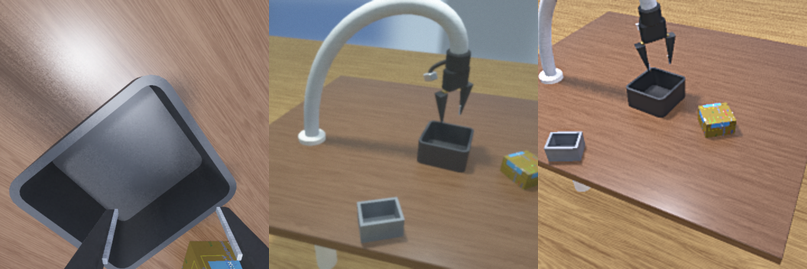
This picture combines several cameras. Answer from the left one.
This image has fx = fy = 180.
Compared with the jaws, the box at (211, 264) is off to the right.
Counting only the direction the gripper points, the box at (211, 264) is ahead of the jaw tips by 0.08 metres.
